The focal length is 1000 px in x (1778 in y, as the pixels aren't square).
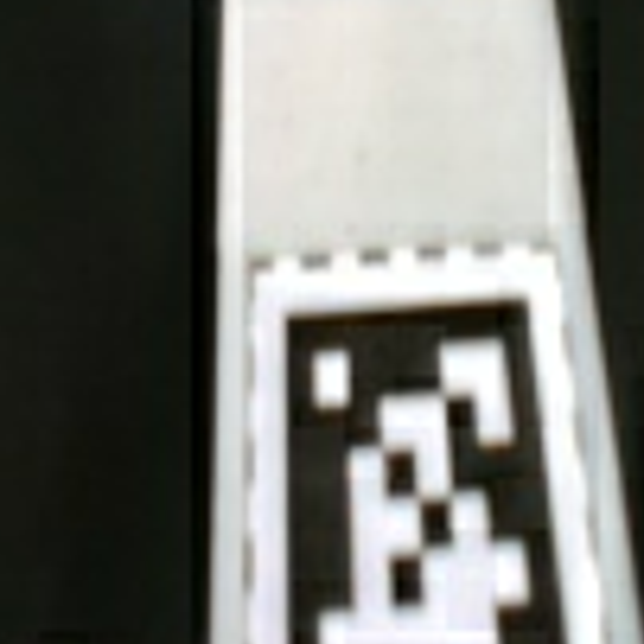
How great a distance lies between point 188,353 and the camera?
4.99 inches

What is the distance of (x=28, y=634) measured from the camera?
0.381 feet

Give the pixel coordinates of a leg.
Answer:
(411, 277)

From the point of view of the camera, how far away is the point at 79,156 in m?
0.138

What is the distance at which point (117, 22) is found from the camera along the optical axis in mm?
145

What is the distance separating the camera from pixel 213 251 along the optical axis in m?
0.132

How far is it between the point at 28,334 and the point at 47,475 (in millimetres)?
12

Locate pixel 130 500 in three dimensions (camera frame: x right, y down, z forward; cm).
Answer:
(-2.3, 1.2, 12.1)

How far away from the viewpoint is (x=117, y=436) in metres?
0.123

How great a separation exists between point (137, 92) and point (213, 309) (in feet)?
0.080

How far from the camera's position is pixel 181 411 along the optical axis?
12.4 centimetres

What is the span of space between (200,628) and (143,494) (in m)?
0.012

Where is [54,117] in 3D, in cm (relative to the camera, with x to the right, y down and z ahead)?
(-3.7, -1.6, 14.0)

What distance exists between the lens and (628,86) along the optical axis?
0.453ft

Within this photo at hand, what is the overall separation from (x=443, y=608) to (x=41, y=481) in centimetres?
6.6
